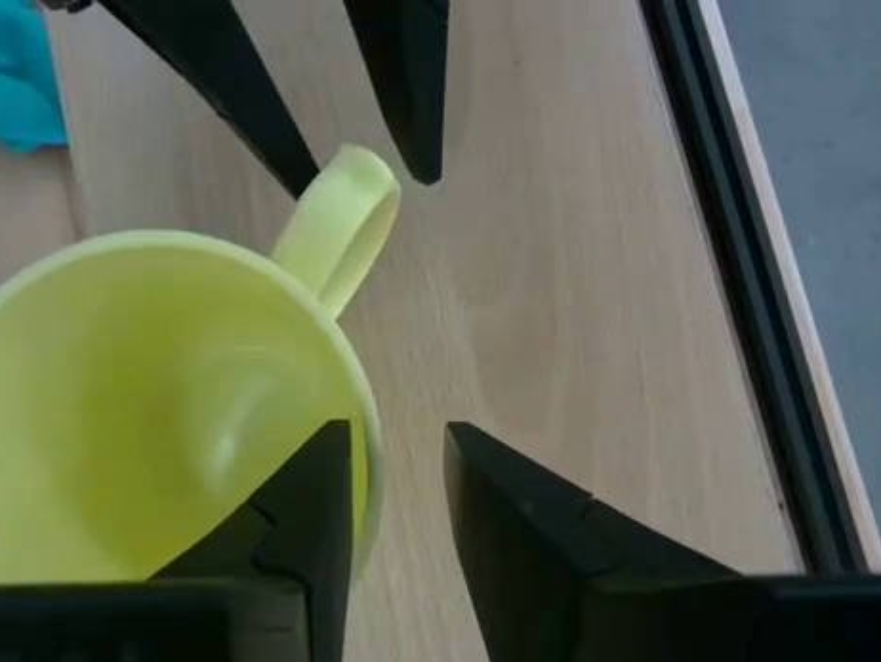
Prompt: you're the gripper. is the handle at (332, 237) less than 2.6cm from your fingertips? (yes/no)
Response: No

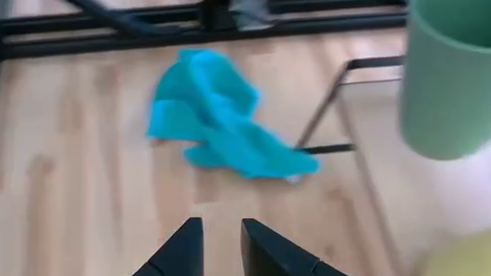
Prompt: you're the gripper. is the teal cloth at (205, 101) less than 30cm from your fingertips? (yes/no)
Response: No

